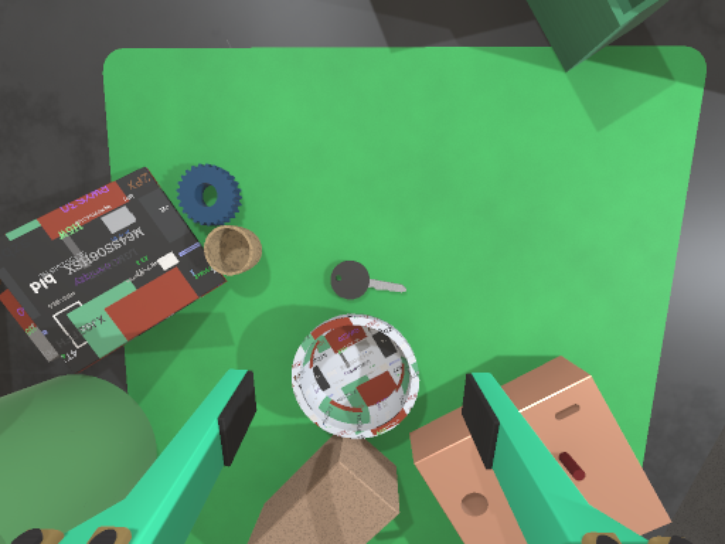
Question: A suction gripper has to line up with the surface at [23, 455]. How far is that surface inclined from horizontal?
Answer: 86°

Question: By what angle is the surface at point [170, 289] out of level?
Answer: 20°

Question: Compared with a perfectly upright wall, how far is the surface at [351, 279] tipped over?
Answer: 90°

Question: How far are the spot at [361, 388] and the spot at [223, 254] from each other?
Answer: 13 centimeters

